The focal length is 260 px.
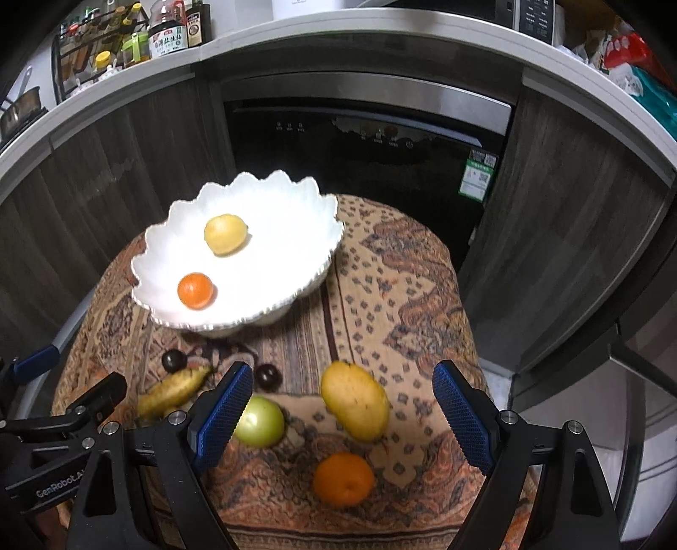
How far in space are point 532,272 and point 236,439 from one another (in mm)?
541

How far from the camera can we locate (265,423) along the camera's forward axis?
7.37 inches

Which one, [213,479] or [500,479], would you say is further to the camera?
[213,479]

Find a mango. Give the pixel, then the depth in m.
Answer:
[354,400], 0.202 m

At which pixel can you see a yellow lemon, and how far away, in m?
[225,234], 0.321 m

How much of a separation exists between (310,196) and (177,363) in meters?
0.28

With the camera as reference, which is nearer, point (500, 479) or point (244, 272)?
point (500, 479)

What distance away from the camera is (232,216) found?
327 millimetres

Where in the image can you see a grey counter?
(381, 42)

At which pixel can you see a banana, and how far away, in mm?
(173, 392), 208 mm

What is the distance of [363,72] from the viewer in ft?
1.00

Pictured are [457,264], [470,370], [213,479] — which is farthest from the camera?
[457,264]

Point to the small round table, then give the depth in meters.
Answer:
(427, 295), 0.309 meters

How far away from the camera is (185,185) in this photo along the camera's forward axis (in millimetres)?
527

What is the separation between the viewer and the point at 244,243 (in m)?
0.36

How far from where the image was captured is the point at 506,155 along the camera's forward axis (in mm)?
297

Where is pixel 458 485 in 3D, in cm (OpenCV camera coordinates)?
(10.6, 17.8, 17.1)

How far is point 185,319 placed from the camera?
10.61 inches

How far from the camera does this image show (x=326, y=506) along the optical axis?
168 mm

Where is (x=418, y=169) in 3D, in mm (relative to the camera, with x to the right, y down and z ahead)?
(129, -207, 396)

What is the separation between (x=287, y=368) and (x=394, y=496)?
16.5cm

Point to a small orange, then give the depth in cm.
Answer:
(196,290), 27.1 cm

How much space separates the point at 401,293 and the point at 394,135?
0.27 meters
